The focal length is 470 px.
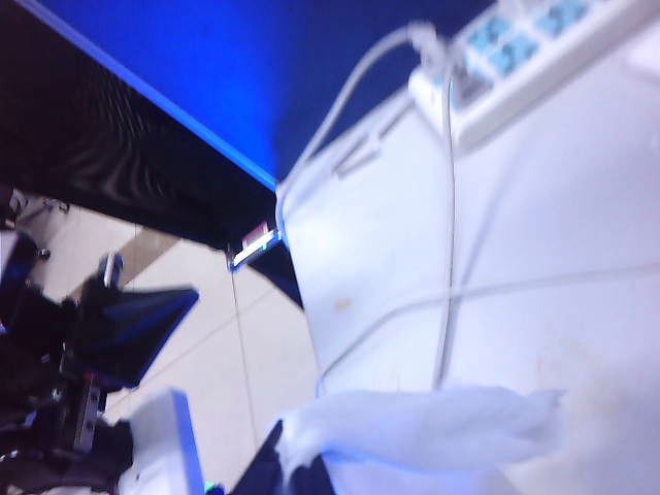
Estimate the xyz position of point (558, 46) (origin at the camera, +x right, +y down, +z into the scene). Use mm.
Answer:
(168, -151, 356)

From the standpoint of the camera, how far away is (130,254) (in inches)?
86.84

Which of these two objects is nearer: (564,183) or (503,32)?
(564,183)

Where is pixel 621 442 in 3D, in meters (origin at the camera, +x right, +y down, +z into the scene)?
(0.153, 0.105, 0.251)

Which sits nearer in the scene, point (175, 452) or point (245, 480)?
point (245, 480)

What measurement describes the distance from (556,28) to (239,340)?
1.329 metres

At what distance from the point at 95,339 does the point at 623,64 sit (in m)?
0.428

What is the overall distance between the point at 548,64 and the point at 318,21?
199 mm

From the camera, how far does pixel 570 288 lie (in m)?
0.303

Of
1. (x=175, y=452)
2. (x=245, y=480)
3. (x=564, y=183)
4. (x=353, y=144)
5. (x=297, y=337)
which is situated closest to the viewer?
(x=245, y=480)

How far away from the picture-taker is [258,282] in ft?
5.177

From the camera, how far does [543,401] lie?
283mm

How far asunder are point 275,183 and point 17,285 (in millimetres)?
299

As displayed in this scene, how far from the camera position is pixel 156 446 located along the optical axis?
0.463 meters

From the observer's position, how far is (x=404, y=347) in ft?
1.171

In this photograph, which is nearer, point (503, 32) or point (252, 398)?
point (503, 32)

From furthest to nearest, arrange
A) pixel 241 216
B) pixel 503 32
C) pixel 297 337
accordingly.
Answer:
1. pixel 297 337
2. pixel 241 216
3. pixel 503 32

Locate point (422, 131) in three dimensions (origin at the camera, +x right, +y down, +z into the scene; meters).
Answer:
(0.082, -0.109, 0.448)

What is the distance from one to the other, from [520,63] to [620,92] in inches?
2.96

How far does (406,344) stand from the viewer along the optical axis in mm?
357

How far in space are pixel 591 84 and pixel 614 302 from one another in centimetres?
17.8

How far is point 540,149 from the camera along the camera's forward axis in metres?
0.362

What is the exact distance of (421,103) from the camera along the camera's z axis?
1.414ft
